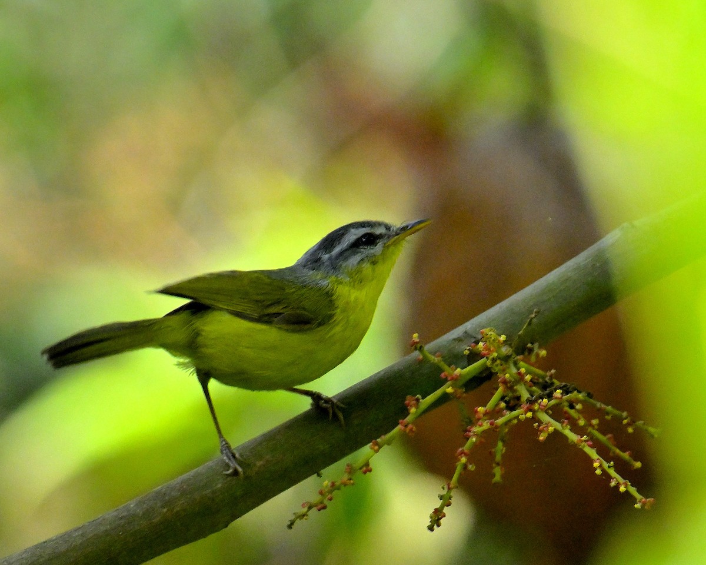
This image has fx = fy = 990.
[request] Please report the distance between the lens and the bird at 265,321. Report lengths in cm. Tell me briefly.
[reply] Along the camera's viewing axis, the bird at 265,321 is 29.9 centimeters out.
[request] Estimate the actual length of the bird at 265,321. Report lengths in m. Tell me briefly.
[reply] The span of the bird at 265,321 along its longest direction is 0.122 meters.
